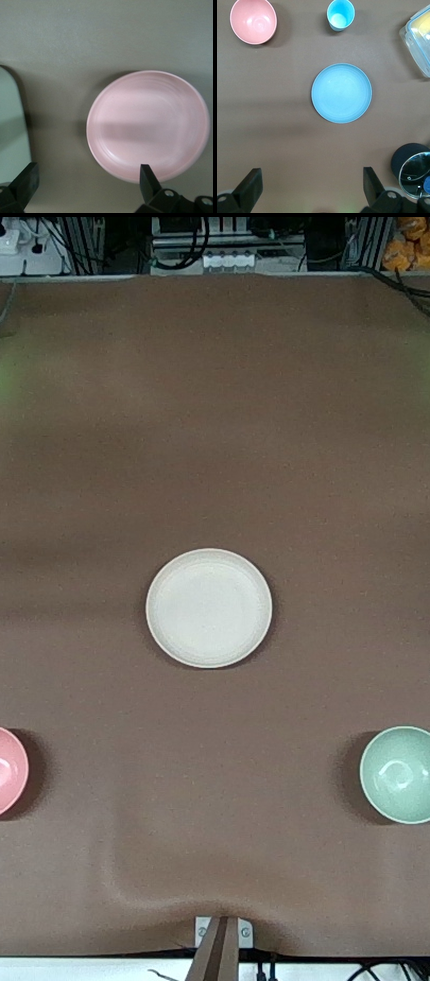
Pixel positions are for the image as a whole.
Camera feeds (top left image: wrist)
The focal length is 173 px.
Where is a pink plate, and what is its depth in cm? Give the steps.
Pixel: (148, 126)
Edges: (86, 130), (209, 122)
Span in pixels = sqrt((209 - 86)^2 + (130 - 122)^2) = 123 px
Real span ≈ 20.6 cm
Distance from the camera = focal length * real span / span in pixels = 173 * 20.6 / 123 = 29.0 cm
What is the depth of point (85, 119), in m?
0.305
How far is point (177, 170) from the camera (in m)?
0.315
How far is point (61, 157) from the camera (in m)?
0.327
